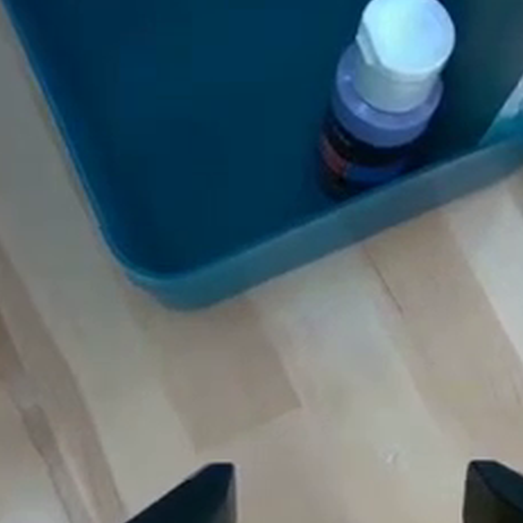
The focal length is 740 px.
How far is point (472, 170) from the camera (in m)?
0.265
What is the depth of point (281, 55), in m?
0.310
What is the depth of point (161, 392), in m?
0.279
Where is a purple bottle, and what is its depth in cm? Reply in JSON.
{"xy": [388, 71], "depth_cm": 20.4}
